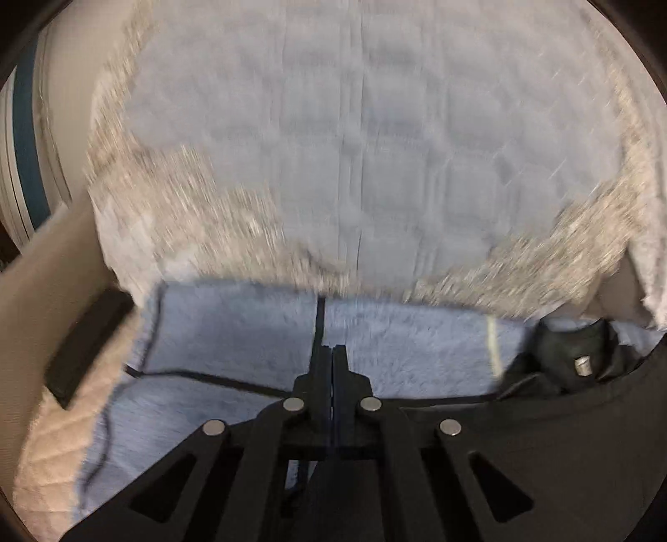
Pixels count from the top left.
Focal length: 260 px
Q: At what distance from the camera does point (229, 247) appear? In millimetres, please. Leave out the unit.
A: 210
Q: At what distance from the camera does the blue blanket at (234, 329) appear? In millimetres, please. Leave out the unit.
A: 196
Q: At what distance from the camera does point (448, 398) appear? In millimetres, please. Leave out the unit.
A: 163
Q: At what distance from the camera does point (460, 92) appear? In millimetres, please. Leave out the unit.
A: 128
